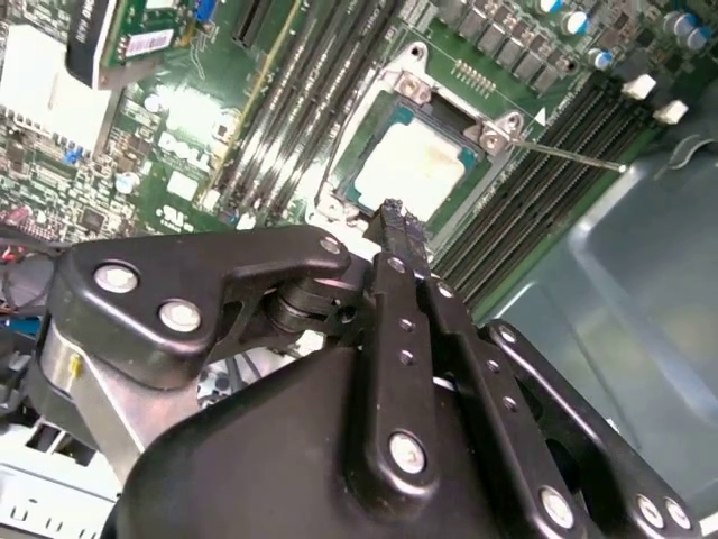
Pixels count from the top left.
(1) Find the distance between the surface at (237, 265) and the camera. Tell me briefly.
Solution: About 3.5 in from the camera.
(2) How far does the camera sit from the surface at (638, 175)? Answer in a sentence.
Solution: Its depth is about 8.5 in.
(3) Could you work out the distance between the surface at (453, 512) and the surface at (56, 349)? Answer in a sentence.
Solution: I get 2.6 in.
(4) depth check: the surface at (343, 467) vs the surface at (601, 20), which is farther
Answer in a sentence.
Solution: It would be the surface at (601, 20).
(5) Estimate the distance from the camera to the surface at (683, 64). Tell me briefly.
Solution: About 7.7 in.
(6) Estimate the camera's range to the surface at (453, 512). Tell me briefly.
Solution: Approximately 2.5 in.
